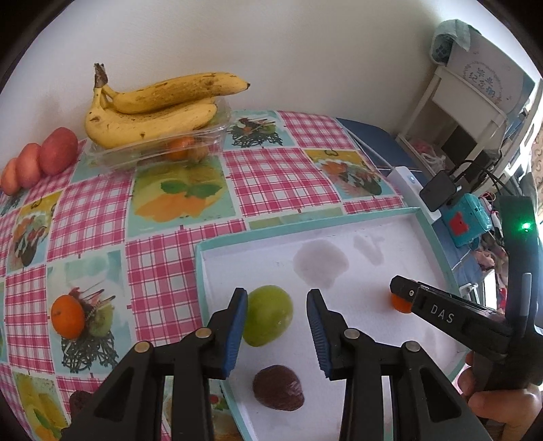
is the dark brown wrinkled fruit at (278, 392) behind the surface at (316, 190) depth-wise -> no
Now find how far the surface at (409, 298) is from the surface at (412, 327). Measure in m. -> 0.064 metres
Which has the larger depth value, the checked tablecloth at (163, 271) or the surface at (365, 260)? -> the surface at (365, 260)
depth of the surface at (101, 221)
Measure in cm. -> 16.6 centimetres
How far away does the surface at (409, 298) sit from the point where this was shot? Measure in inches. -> 6.2 inches
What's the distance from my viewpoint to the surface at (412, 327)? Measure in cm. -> 18.5 centimetres
